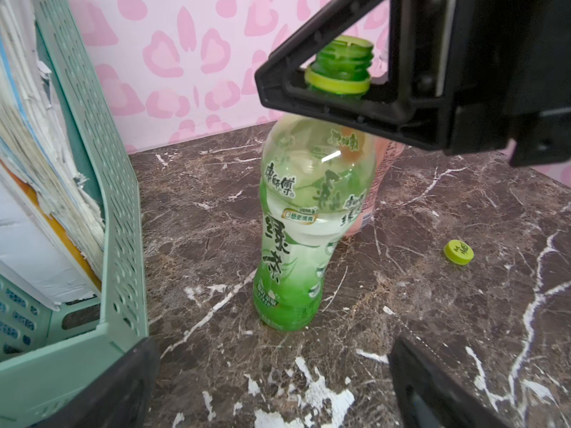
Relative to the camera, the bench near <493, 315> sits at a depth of 28 centimetres.
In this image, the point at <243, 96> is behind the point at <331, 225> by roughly 35 centimetres.
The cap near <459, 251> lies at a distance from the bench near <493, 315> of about 7 centimetres.
